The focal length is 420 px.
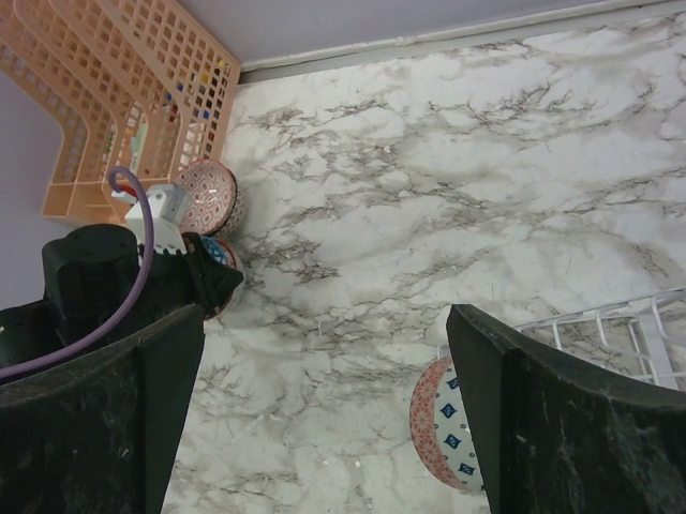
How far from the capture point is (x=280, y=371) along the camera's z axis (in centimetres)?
57.4

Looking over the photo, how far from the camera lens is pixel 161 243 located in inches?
16.89

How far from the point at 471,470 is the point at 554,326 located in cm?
20.0

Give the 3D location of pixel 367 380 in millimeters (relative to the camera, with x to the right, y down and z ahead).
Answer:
(27, 150, 518)

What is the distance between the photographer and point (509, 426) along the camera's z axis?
96 mm

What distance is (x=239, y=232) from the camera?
0.664 meters

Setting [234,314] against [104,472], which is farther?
[234,314]

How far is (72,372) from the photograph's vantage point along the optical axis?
89 millimetres

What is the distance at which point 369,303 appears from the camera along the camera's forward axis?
54.1 cm

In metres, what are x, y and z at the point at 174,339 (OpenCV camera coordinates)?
(-0.050, 0.024, 0.122)

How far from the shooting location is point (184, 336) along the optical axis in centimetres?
13.1

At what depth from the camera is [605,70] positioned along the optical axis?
479mm

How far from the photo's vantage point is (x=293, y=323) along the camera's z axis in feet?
1.912

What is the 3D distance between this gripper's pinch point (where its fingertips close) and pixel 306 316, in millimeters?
434

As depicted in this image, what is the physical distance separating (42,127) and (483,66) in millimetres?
770

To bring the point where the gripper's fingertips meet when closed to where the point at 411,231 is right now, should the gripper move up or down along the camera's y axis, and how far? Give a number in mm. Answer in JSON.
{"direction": "up", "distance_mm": 53}

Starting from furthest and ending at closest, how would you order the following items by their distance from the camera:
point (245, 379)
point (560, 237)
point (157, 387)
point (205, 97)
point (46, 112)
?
point (46, 112)
point (205, 97)
point (245, 379)
point (560, 237)
point (157, 387)

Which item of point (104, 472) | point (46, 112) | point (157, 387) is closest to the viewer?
point (104, 472)

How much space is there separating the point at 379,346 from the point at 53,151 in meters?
0.718

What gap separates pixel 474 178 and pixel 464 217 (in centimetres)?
5.2

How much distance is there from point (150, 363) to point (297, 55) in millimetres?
696

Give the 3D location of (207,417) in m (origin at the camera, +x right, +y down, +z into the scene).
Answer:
(-0.200, 0.230, 0.611)

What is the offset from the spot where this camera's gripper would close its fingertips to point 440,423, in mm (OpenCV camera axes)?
(81, 110, 179)

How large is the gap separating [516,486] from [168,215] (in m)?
0.414

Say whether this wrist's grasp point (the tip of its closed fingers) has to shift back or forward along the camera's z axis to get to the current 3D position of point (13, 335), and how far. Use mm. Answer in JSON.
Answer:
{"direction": "forward", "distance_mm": 194}

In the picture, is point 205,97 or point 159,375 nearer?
point 159,375

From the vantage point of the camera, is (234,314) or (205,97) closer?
(234,314)
